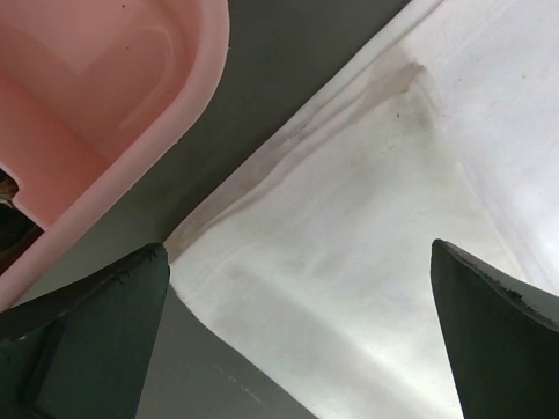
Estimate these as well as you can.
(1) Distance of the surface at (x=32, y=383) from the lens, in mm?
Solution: 77 mm
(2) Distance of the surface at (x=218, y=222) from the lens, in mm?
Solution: 176 mm
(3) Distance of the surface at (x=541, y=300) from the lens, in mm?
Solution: 92 mm
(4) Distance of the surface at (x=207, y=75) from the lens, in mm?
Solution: 91 mm
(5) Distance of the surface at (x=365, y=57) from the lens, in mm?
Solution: 175 mm
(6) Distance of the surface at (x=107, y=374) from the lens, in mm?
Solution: 106 mm
